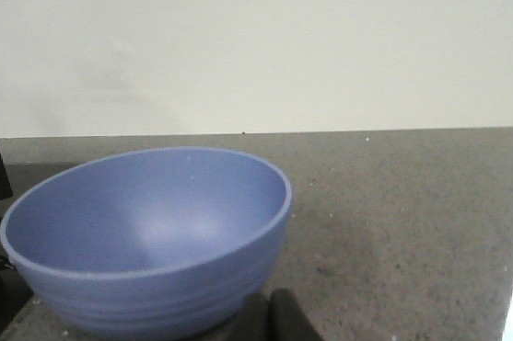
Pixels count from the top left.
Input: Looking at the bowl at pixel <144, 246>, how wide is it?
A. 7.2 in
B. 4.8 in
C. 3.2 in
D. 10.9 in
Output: B
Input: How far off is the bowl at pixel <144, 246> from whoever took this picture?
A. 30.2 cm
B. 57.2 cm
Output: A
